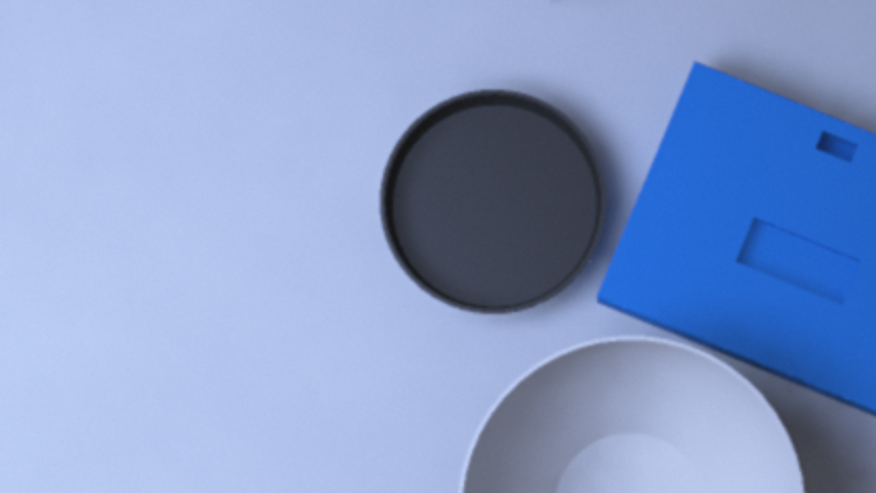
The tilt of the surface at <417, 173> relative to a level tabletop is 0 degrees.
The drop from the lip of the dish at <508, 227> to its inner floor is 1.2 cm.
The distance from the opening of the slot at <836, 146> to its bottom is 0.9 cm.
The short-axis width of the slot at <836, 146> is 0.7 cm.
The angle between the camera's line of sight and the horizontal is 81 degrees.
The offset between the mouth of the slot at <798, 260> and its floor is 0.4 cm.
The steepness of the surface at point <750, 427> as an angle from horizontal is 66 degrees.
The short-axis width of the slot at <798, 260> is 1.7 cm.
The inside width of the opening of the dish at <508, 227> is 7.9 cm.
